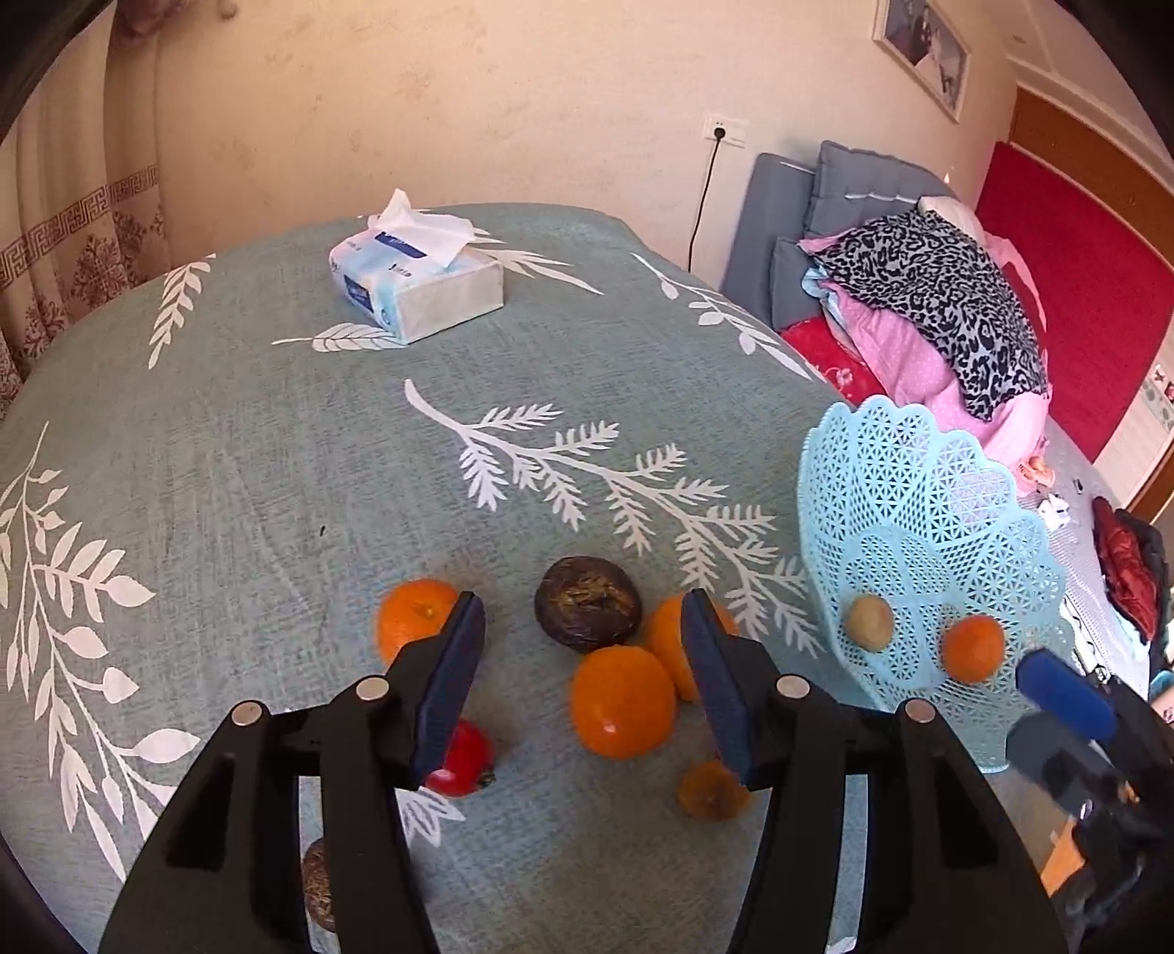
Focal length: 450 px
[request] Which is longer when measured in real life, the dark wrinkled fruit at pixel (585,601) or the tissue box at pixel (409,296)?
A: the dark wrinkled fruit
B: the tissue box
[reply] B
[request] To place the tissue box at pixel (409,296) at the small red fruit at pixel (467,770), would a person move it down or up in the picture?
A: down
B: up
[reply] A
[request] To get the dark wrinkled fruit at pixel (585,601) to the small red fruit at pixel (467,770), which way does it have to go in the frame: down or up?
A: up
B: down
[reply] B
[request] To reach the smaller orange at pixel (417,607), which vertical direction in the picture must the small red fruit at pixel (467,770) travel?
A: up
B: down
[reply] A
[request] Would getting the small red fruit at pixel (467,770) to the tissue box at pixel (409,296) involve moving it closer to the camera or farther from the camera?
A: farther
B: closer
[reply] A
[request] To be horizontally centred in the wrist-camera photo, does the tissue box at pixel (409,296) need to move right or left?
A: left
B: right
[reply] B
